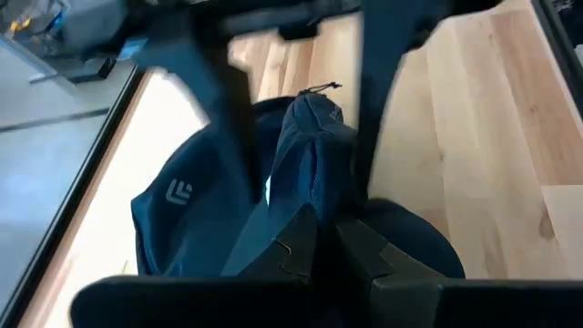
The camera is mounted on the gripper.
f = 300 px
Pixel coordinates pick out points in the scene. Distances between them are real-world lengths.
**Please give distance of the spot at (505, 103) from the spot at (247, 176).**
15.0 in

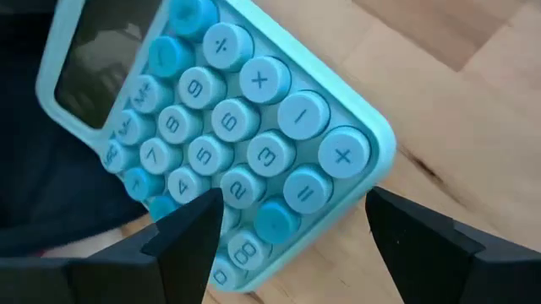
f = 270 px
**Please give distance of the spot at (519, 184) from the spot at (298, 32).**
3.9 in

